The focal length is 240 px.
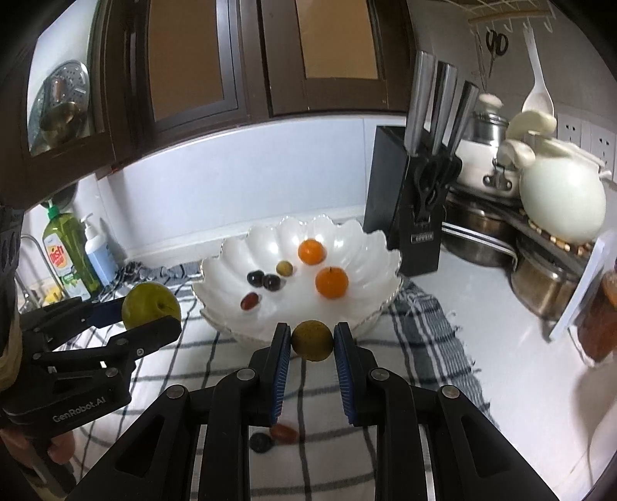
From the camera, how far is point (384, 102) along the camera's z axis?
1.414 ft

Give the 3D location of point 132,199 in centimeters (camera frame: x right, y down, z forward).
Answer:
(-38.7, -14.2, 39.0)

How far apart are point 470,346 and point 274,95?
1.811ft

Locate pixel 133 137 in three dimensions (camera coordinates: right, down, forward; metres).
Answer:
(-0.407, -0.292, 0.369)

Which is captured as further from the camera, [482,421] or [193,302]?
[193,302]

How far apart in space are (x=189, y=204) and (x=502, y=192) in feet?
1.925

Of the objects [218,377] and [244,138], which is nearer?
[218,377]

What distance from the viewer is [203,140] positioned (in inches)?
14.45

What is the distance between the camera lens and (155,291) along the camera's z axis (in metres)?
0.142

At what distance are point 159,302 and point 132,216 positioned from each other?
418mm

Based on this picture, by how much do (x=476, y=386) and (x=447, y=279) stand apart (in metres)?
0.205

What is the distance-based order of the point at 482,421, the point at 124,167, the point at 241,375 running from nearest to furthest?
the point at 482,421, the point at 241,375, the point at 124,167

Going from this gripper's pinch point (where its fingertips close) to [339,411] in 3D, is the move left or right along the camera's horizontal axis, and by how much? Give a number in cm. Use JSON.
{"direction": "right", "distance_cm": 2.6}

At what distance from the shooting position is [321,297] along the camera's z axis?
340 mm

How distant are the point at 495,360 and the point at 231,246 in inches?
16.97

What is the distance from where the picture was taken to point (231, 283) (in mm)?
362

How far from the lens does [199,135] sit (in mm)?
409

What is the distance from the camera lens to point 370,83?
0.404 metres

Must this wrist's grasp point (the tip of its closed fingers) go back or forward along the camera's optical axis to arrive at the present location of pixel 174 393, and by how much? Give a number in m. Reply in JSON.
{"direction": "back", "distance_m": 0.071}

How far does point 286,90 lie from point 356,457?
0.590 meters

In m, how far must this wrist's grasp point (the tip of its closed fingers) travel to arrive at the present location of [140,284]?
0.128

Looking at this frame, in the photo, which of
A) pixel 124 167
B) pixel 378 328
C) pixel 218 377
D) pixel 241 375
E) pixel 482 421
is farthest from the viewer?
pixel 124 167

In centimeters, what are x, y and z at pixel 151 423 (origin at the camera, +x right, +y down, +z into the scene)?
(-4.6, 4.5, 4.5)

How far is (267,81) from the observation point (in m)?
0.382

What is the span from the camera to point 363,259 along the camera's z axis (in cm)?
36.7

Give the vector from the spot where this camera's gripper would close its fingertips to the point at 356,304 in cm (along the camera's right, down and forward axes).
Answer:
(5.8, 1.6, 18.4)

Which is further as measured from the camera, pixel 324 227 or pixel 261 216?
pixel 261 216
